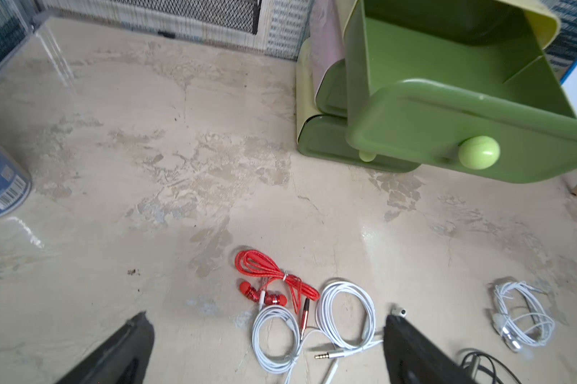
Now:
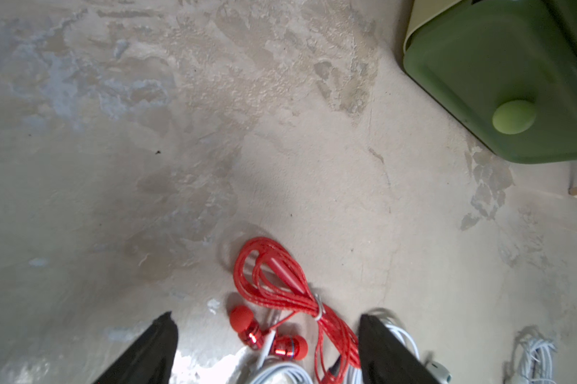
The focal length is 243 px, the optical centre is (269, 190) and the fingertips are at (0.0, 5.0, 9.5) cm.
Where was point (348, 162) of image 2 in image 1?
[287, 205]
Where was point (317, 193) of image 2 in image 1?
[273, 224]
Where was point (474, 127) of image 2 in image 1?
[364, 164]
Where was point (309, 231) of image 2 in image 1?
[273, 242]
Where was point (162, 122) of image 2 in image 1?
[195, 214]
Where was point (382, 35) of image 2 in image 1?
[288, 146]
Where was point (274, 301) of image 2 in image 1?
[257, 274]
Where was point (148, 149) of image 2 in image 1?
[191, 226]
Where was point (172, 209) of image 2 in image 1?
[204, 246]
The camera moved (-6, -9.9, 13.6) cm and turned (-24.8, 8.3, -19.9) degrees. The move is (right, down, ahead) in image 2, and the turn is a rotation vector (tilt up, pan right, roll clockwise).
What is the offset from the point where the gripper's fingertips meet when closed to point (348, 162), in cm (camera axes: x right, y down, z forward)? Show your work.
Match in image 1: (287, 205)
Lens distortion: small
Corrected for the turn = (287, 205) rotated by (24.8, -8.3, 19.9) degrees = (265, 97)
Shift in x = 265 - 348 = -83 px
Pixels from centre = 265 - 269 = -4 px
Depth = (focal length × move right - pixels from centre × move ahead) / shift = (243 × (-6) - (-4) × 13.6) / (-83) = (-1458 - (-54.4)) / (-83) = -1403.6 / (-83) = 16.9 cm
Right of the camera = (x - centre x) × depth / focal length = (348 - 269) × 16.9 / 243 = 5.5 cm
Down from the camera = (y - centre y) × depth / focal length = (162 - 190) × 16.9 / 243 = -1.9 cm
From the fingertips = (right, down, depth) - fingertips = (5.5, -1.9, 16.9) - (0.0, 5.0, 9.5) = (5.5, -6.9, 7.4) cm
Between the fingers? no
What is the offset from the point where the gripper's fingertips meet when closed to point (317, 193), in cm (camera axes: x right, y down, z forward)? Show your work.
Match in image 1: (273, 224)
Lens distortion: small
Corrected for the turn = (273, 224) rotated by (24.8, -8.3, 19.9) degrees = (244, 111)
Shift in y = 111 - 193 = -82 px
Pixels from centre = 111 - 190 = -79 px
Depth = (focal length × move down - pixels from centre × move ahead) / shift = (243 × (-9.9) - (-79) × 13.6) / (-82) = (-2405.7 - (-1074.4)) / (-82) = -1331.3 / (-82) = 16.2 cm
Right of the camera = (x - centre x) × depth / focal length = (317 - 269) × 16.2 / 243 = 3.2 cm
Down from the camera = (y - centre y) × depth / focal length = (193 - 190) × 16.2 / 243 = 0.2 cm
From the fingertips = (right, down, depth) - fingertips = (3.2, 0.2, 16.2) - (0.0, 5.0, 9.5) = (3.2, -4.8, 6.7) cm
Between the fingers? no
